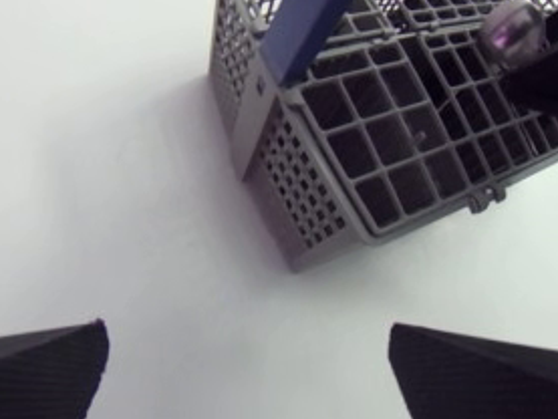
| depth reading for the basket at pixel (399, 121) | 16.4 cm |
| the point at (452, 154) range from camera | 16.7 cm |
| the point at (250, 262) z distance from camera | 26.3 cm |
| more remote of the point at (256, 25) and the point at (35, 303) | The point at (35, 303) |
